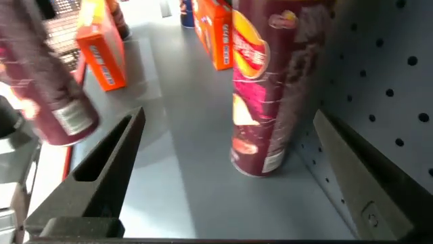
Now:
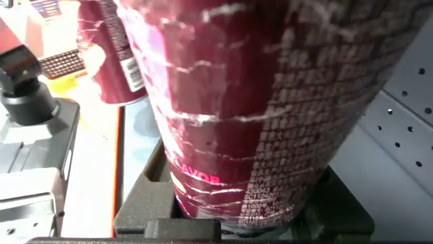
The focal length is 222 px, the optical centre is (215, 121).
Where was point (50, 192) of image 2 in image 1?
[9, 207]
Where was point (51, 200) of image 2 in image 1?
[10, 216]
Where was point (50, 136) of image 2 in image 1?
[12, 150]
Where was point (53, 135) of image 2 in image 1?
[15, 149]
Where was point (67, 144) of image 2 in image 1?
[30, 157]
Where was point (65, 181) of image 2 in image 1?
[28, 195]
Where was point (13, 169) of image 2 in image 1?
out of view
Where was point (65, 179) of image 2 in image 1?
[28, 192]
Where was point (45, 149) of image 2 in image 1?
[6, 165]
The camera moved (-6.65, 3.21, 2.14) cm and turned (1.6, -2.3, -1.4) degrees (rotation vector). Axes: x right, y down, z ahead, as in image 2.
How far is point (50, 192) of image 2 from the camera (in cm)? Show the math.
Match in image 1: (9, 207)
Lens distortion: small
With the camera's turn undone = (9, 207) rotated by (-1.6, 2.3, 1.4) degrees = (21, 206)
Disparity in x = 21 - 50 = -29 px
Pixels from centre = 21 - 215 = -194 px
Depth = (focal length * move right - pixels from centre * move ahead) / disparity = (222 * (-6.65) - (-194) * 2.14) / (-29) = (-1476.3 - (-415.16)) / (-29) = -1061.14 / (-29) = 36.6 cm
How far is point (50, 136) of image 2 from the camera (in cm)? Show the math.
Match in image 1: (12, 150)
Lens distortion: small
With the camera's turn undone = (12, 150) rotated by (-1.6, 2.3, 1.4) degrees = (26, 150)
Disparity in x = 26 - 50 = -24 px
Pixels from centre = 26 - 215 = -189 px
Depth = (focal length * move right - pixels from centre * move ahead) / disparity = (222 * (-6.65) - (-189) * 2.14) / (-24) = (-1476.3 - (-404.46)) / (-24) = -1071.84 / (-24) = 44.7 cm
